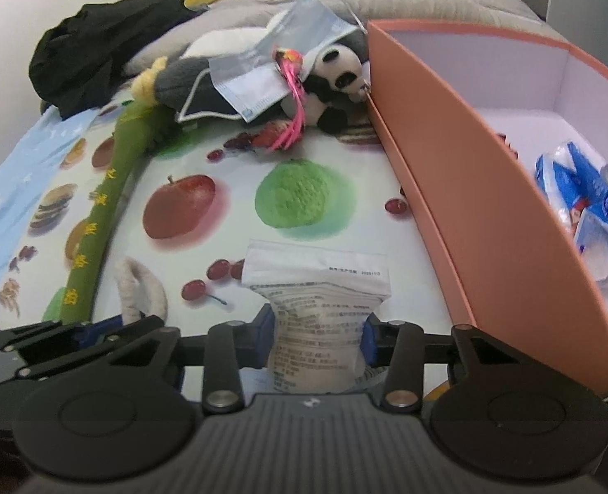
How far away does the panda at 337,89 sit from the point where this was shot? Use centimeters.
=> Somewhere near 29.2 centimeters.
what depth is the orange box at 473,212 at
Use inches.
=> Maybe 5.5 inches.
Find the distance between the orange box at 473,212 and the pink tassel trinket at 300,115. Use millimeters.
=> Around 187 millimeters, point to point.
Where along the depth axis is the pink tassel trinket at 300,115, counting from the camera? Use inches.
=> Maybe 10.4 inches.
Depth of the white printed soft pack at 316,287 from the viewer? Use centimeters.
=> 12.5 centimeters from the camera.
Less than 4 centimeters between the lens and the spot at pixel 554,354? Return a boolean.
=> false
